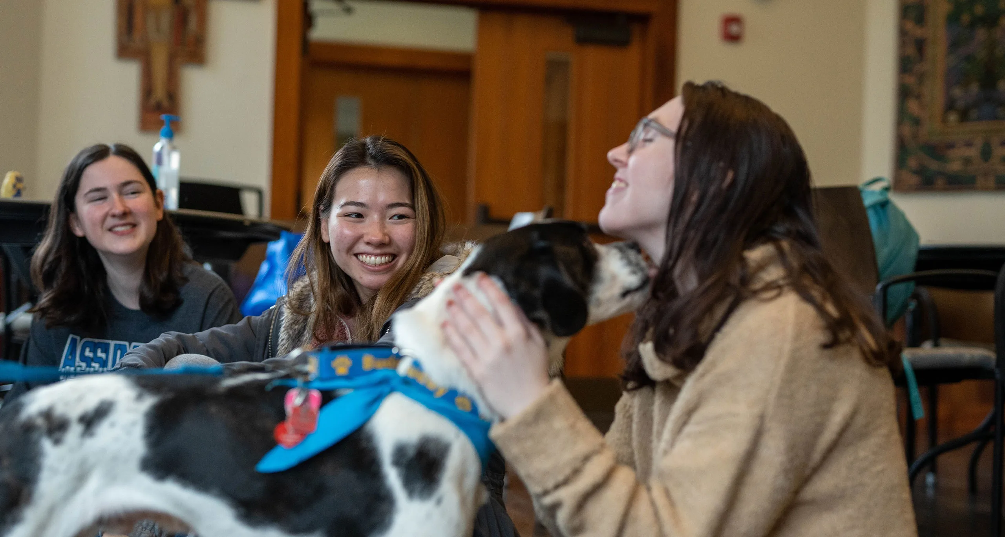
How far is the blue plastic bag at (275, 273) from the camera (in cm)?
269.7
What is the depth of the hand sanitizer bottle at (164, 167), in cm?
336.1
